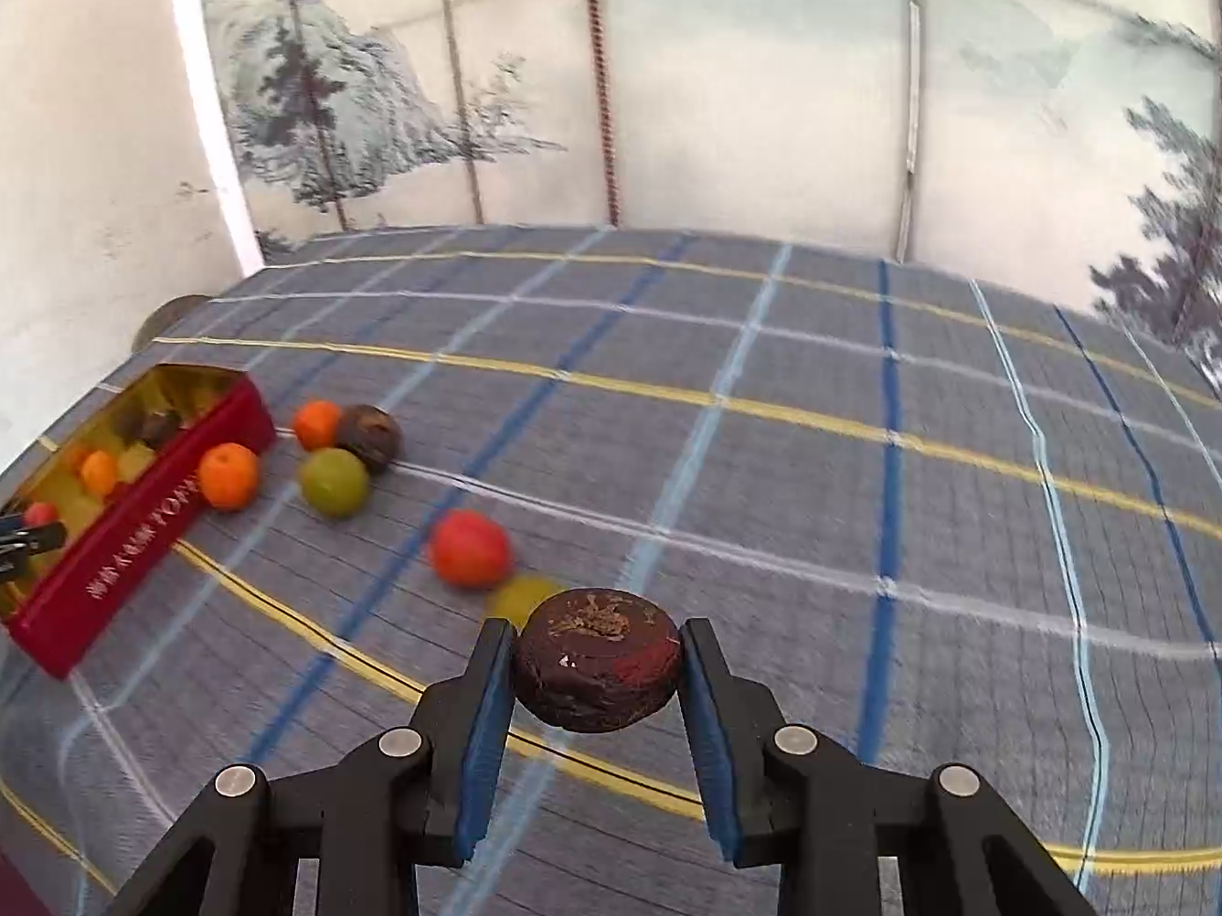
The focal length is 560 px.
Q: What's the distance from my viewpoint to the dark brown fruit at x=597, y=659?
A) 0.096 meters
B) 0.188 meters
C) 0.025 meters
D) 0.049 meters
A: A) 0.096 meters
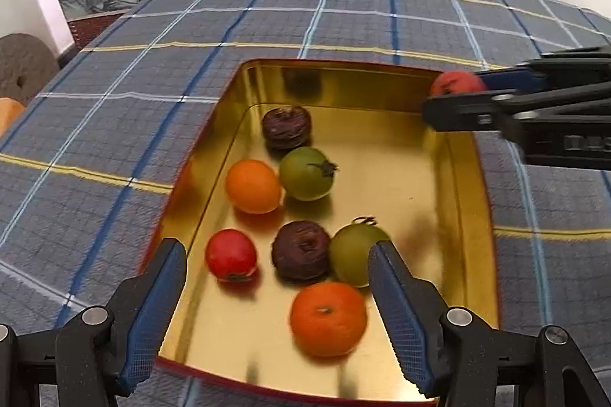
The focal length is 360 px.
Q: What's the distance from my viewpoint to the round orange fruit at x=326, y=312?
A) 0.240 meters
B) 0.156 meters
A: B) 0.156 meters
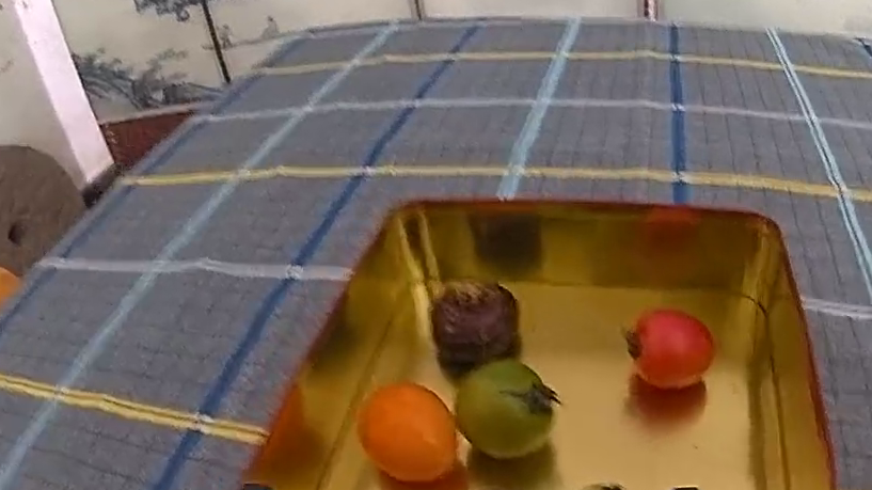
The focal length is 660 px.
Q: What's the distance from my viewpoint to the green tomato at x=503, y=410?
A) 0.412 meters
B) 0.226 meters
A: B) 0.226 meters
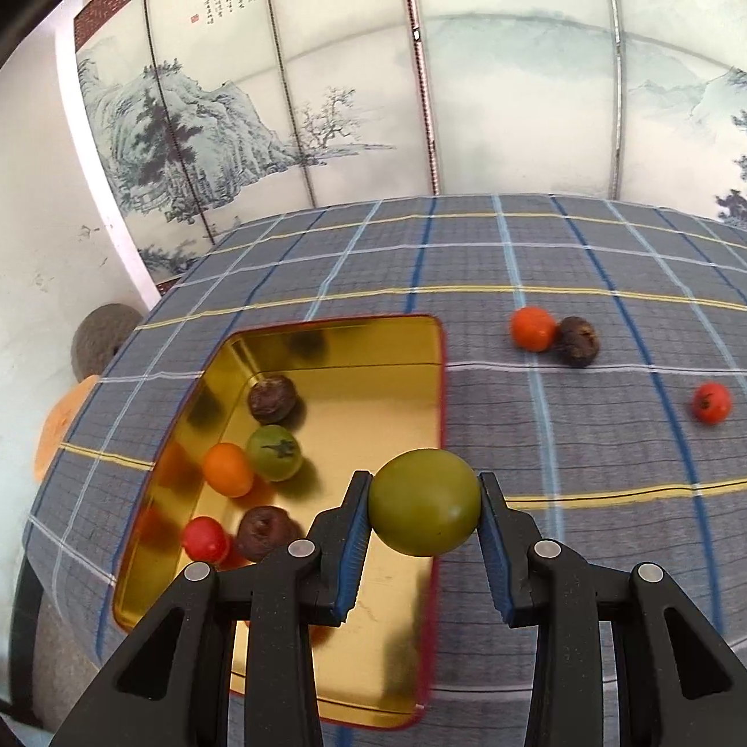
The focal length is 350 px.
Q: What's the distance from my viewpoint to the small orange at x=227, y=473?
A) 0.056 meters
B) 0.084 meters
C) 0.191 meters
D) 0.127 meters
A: C) 0.191 meters
